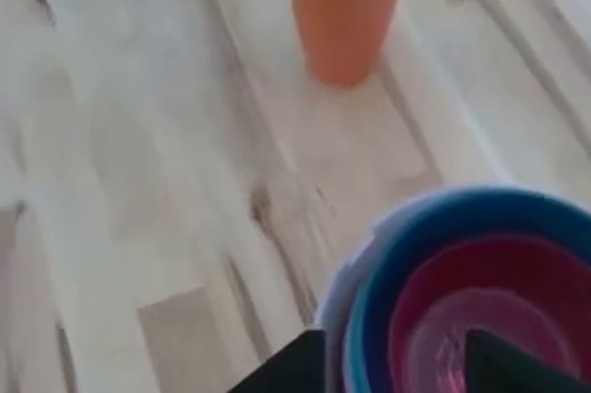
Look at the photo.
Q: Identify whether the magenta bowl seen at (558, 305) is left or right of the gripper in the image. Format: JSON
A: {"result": "right"}
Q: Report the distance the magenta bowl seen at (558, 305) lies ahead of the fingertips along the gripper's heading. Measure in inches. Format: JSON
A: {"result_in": 6.9}
